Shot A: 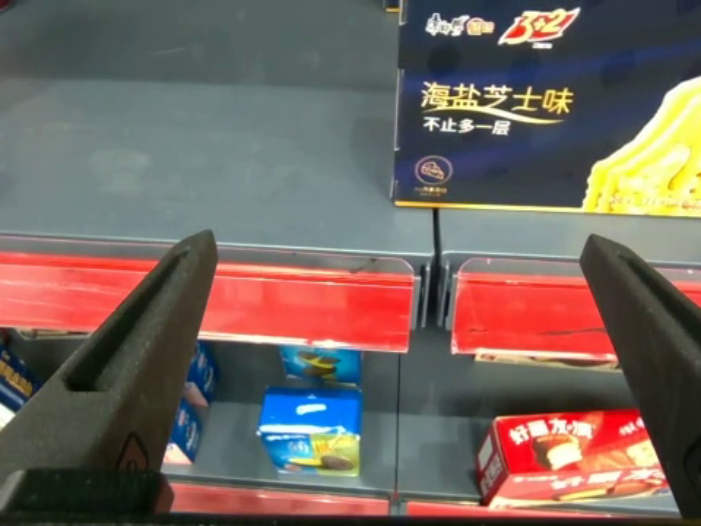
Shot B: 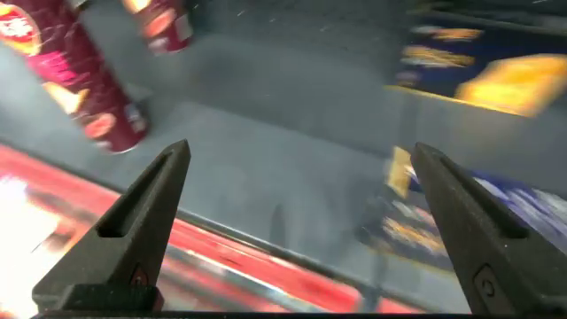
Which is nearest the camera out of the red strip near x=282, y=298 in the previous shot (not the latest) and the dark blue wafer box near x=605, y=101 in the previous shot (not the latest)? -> the dark blue wafer box
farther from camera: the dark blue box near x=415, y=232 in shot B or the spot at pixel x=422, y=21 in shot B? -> The spot at pixel x=422, y=21 in shot B sits farther back.
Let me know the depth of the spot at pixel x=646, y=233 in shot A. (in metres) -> Around 0.220 m.
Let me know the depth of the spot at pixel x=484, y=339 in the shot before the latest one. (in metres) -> I'd estimate 0.221 m.
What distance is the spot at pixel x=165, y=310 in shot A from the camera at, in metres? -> 0.093 m or so.
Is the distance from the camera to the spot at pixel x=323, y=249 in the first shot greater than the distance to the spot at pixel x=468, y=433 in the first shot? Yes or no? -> No
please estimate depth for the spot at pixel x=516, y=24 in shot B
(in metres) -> Roughly 0.270 m.
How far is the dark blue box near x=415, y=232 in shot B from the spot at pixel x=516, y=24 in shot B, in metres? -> Approximately 0.225 m.
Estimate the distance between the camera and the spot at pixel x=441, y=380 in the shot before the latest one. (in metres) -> Around 0.601 m.
